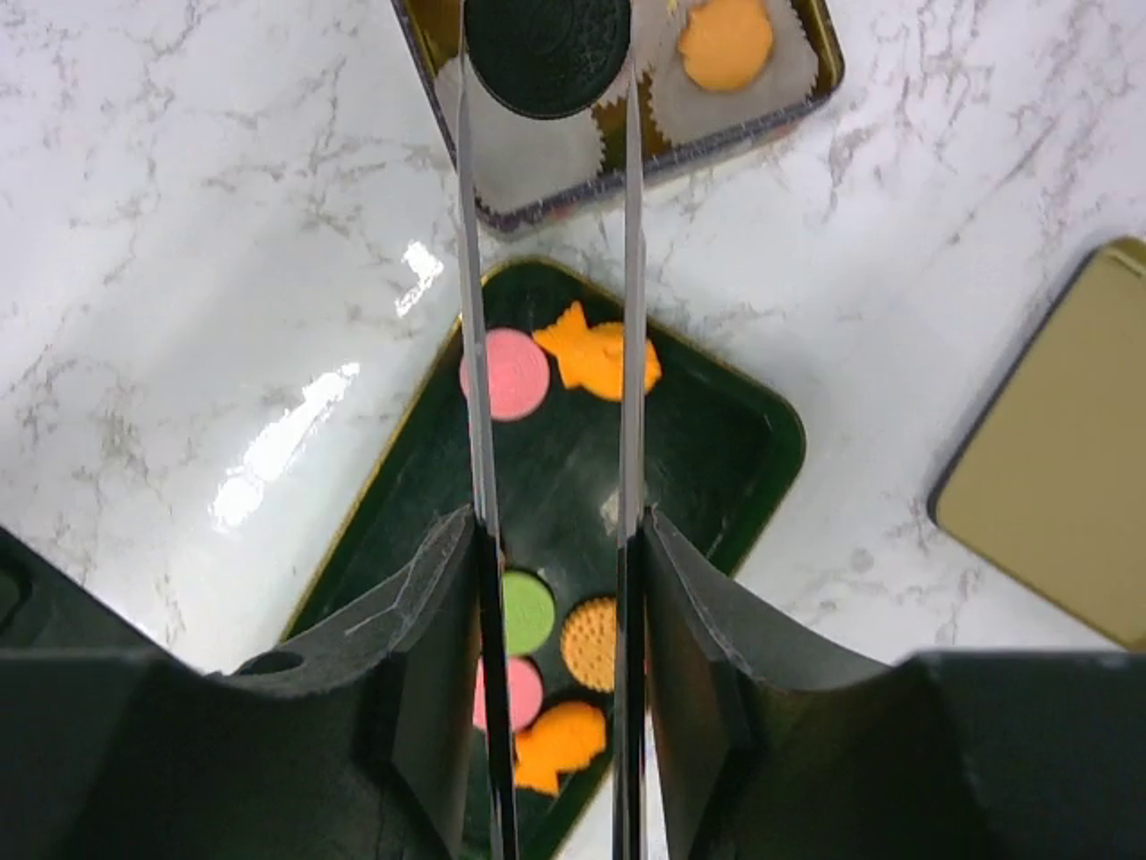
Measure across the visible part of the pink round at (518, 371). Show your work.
Real size ≈ 4.3 cm
Endpoints: (518, 332), (518, 418)
Size in pixels = 418 − 332 = 86 px
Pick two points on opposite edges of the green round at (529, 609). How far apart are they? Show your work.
Real size ≈ 4.2 cm
Endpoints: (529, 574), (529, 653)
Size in pixels = 653 − 574 = 79 px
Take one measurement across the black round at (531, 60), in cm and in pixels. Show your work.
Real size ≈ 3.5 cm
Endpoints: (471, 60), (624, 60)
Size in pixels = 624 − 471 = 153 px
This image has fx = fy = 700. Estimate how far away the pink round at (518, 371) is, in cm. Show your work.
Depth = focal length × real size ÷ size in pixels = 700 × 4.3 ÷ 86 = 35.0 cm
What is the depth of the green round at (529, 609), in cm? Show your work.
Depth = focal length × real size ÷ size in pixels = 700 × 4.2 ÷ 79 = 37.2 cm
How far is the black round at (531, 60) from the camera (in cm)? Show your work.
Depth = focal length × real size ÷ size in pixels = 700 × 3.5 ÷ 153 = 16.0 cm
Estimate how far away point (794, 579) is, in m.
0.376
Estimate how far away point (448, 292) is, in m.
0.354
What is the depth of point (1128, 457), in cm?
37.1
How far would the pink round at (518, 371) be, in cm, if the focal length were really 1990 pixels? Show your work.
Depth = focal length × real size ÷ size in pixels = 1990 × 4.3 ÷ 86 = 99.5 cm
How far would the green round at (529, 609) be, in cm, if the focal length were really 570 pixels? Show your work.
Depth = focal length × real size ÷ size in pixels = 570 × 4.2 ÷ 79 = 30.3 cm
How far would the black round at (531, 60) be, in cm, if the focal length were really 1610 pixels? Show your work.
Depth = focal length × real size ÷ size in pixels = 1610 × 3.5 ÷ 153 = 36.8 cm
